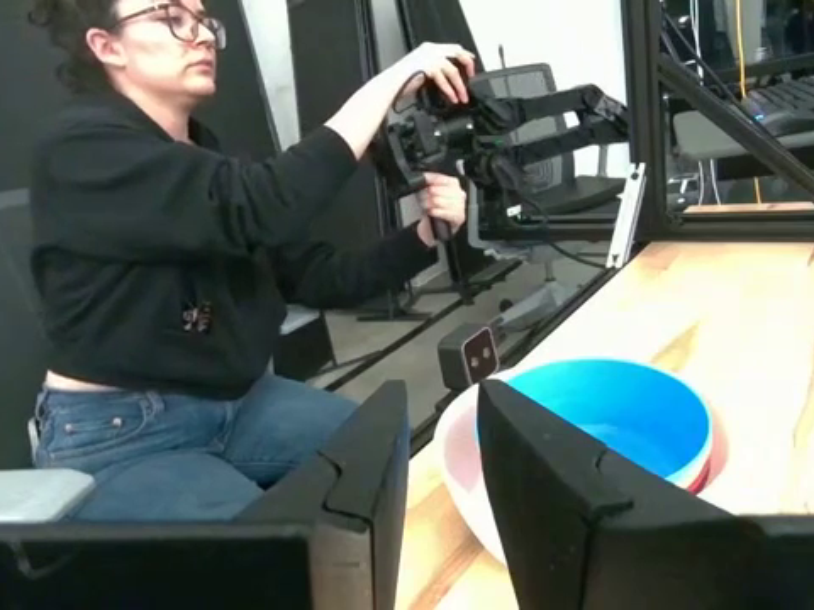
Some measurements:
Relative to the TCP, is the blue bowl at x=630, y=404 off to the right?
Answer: Yes.
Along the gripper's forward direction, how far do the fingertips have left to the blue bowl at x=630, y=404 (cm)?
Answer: 19.5
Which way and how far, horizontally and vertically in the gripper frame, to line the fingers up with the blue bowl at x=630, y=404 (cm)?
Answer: right by 12.9 / down by 11.5
